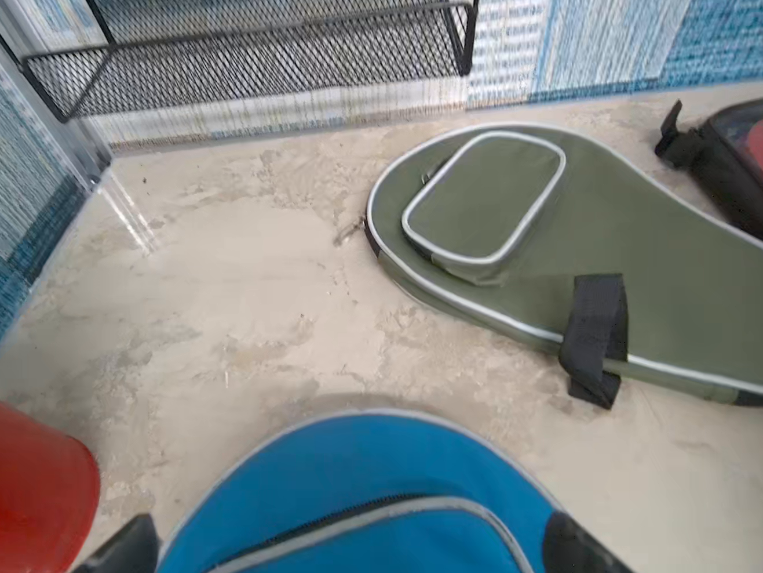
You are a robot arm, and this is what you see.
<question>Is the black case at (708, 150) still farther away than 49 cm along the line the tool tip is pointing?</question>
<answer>no</answer>
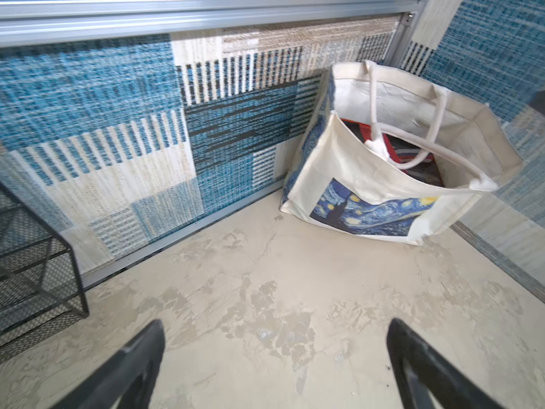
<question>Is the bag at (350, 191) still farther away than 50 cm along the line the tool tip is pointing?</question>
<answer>no</answer>
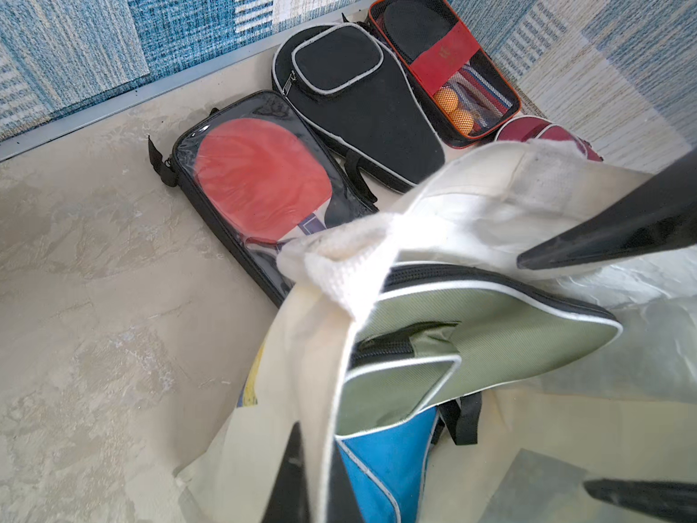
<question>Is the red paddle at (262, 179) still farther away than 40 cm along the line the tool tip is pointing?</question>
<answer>no</answer>
